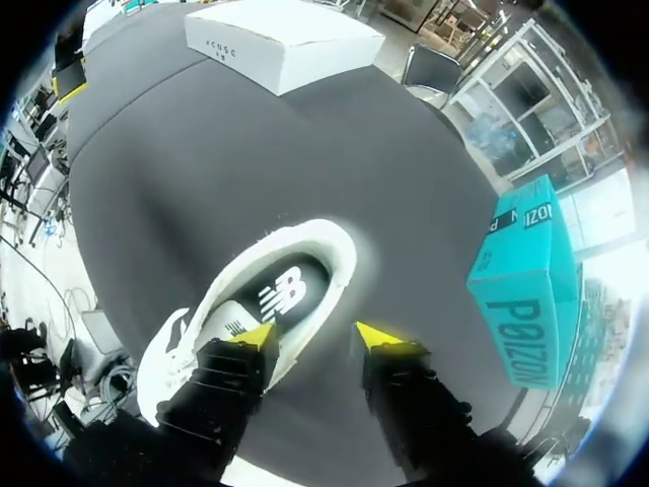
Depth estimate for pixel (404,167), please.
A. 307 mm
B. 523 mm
A
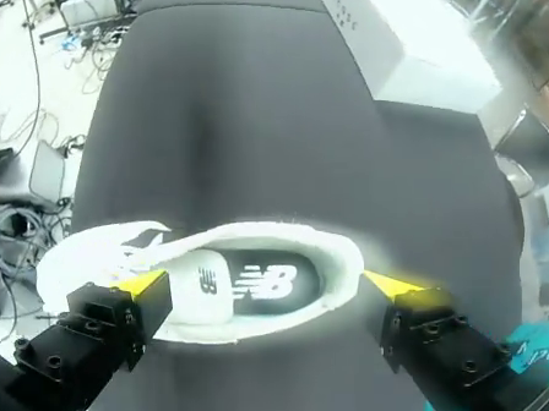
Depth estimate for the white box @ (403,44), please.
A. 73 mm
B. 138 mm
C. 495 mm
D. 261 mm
D
